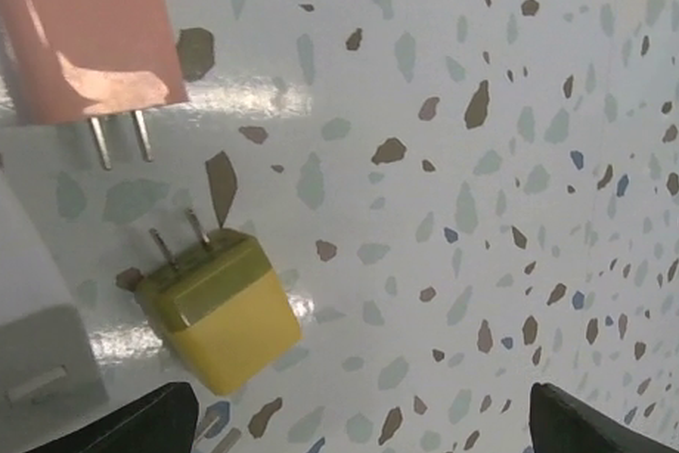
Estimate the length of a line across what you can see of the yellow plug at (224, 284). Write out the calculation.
True span: about 4.2 cm
Opposite edges: (163, 333), (264, 254)
Span in pixels = sqrt((264 - 163)^2 + (333 - 254)^2) = 128 px
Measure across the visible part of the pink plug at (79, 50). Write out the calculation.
True span: about 4.2 cm
Opposite edges: (13, 67), (171, 29)
Span in pixels = sqrt((171 - 13)^2 + (67 - 29)^2) = 163 px
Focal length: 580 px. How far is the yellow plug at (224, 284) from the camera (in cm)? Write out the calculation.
Distance from the camera = focal length * true span / span in pixels = 580 * 4.2 / 128 = 19.0 cm
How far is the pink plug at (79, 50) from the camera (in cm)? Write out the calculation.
Distance from the camera = focal length * true span / span in pixels = 580 * 4.2 / 163 = 14.9 cm
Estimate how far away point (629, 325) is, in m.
0.43
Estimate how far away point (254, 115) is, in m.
0.21
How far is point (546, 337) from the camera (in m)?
0.36
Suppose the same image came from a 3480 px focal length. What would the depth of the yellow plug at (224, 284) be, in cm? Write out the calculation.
Distance from the camera = focal length * true span / span in pixels = 3480 * 4.2 / 128 = 114.2 cm
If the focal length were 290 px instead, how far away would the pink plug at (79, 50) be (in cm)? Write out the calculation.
Distance from the camera = focal length * true span / span in pixels = 290 * 4.2 / 163 = 7.5 cm
